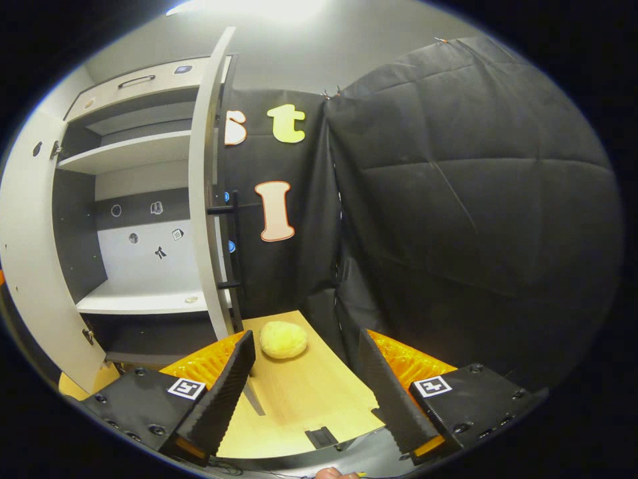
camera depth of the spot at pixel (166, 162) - 432 millimeters
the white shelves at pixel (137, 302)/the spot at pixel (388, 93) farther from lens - the spot at pixel (388, 93)
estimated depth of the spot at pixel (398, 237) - 746 millimeters
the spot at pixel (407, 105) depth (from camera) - 560 millimeters
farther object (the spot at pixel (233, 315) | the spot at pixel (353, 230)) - the spot at pixel (353, 230)
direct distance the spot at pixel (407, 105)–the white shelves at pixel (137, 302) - 1116 millimeters
